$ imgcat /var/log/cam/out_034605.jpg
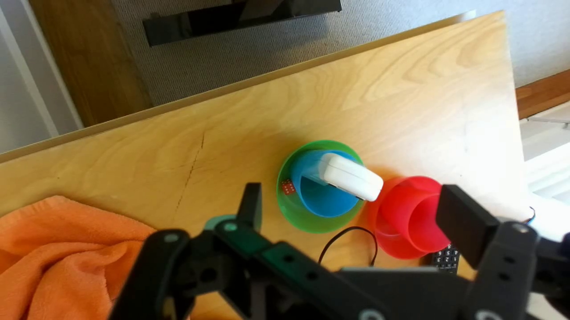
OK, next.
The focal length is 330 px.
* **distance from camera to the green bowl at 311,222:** 16.5 inches.
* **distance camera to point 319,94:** 17.3 inches.
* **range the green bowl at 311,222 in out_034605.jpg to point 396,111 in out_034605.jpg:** 8.0 inches.
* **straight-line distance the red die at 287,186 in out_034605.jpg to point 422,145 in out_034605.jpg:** 9.1 inches.
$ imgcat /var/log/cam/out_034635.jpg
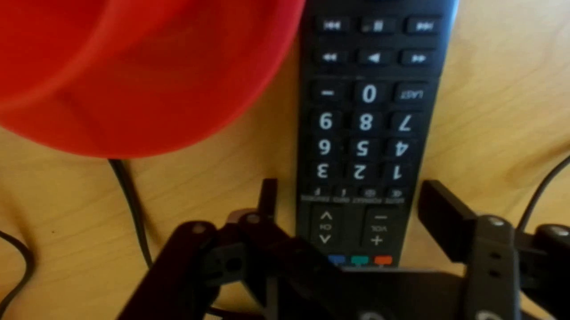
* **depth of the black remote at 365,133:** 5.1 inches.
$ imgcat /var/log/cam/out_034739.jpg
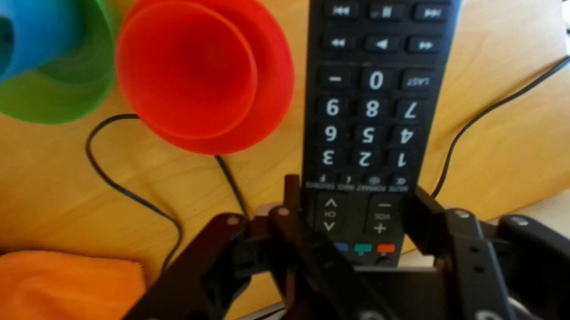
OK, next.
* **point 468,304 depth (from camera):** 2.9 inches.
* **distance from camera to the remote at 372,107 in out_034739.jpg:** 4.9 inches.
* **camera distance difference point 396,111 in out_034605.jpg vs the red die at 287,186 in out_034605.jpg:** 3.0 inches.
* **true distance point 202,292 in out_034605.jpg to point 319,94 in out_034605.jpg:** 14.1 inches.
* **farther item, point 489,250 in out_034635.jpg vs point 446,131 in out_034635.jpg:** Point 446,131 in out_034635.jpg.
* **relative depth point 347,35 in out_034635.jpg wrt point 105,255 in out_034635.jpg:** -3.4 inches.
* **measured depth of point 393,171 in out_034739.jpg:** 5.4 inches.
